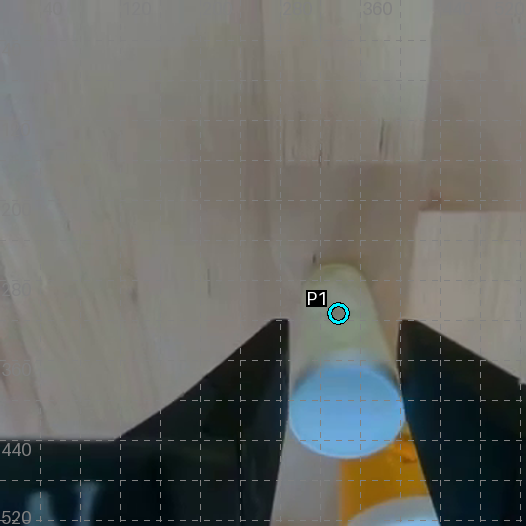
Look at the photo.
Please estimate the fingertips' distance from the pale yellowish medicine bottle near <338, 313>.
~1.3 cm
